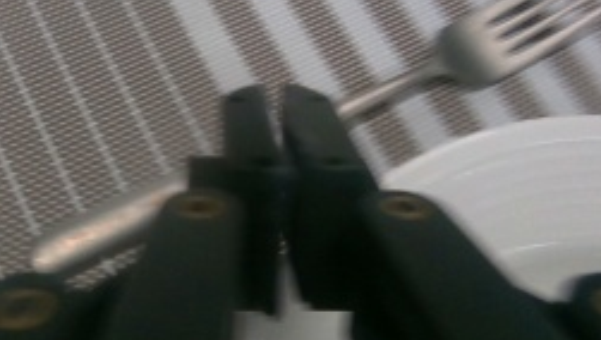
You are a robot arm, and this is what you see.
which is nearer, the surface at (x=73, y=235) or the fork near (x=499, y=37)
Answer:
The surface at (x=73, y=235)
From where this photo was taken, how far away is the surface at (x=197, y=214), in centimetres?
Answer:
7.7 cm
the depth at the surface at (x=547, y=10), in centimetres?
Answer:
18.7 cm
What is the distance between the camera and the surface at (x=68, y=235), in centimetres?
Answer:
12.5 cm
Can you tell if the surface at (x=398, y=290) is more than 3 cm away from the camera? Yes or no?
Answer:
Yes
